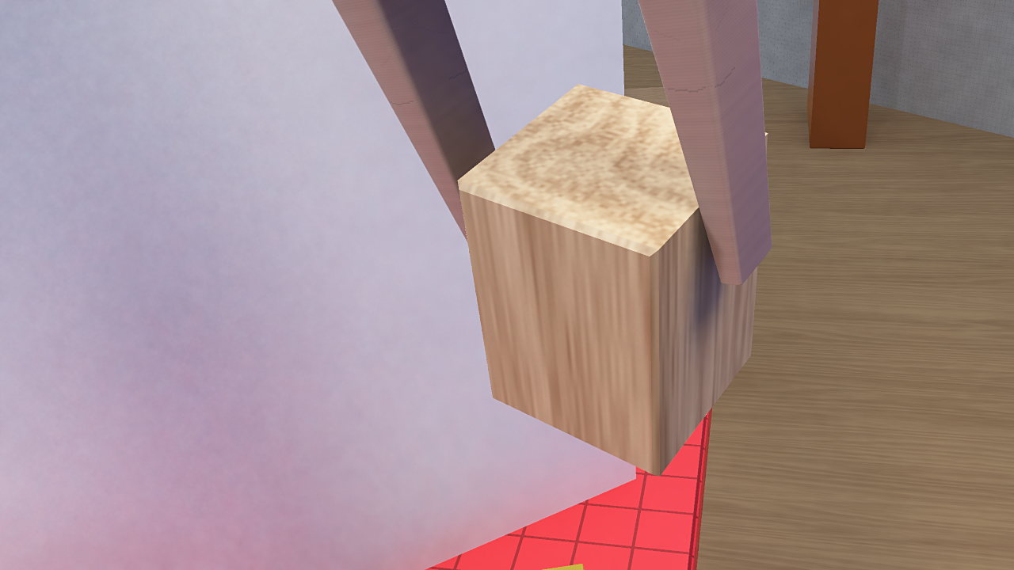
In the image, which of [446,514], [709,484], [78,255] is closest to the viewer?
[78,255]

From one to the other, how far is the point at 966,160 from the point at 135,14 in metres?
2.726

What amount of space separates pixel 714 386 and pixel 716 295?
2.7 centimetres

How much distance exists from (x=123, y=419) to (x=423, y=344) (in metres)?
0.111

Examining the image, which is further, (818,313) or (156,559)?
(818,313)

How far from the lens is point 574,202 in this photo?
0.591ft

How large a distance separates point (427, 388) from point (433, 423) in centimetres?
1.8

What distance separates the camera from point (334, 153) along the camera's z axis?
0.334m

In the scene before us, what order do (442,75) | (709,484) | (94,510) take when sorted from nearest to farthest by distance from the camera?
(442,75), (94,510), (709,484)

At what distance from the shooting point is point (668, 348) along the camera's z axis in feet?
0.609

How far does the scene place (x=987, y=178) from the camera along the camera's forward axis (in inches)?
99.86

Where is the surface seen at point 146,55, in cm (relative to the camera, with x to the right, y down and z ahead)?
(-10.7, -6.8, 29.4)

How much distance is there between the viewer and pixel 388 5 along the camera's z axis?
0.639 ft

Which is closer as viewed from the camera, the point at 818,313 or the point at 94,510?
the point at 94,510

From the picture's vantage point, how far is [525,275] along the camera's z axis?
0.630 feet

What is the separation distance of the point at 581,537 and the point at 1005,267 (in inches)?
78.65

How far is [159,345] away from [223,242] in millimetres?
41

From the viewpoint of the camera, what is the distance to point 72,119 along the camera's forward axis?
29.2cm

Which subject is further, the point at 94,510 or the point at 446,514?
the point at 446,514

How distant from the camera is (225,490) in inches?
14.44

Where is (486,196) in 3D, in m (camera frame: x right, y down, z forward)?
(-0.004, -0.017, 0.186)

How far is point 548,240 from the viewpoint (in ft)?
0.596

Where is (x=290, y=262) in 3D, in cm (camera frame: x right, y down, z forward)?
(-7.5, -0.8, 34.3)
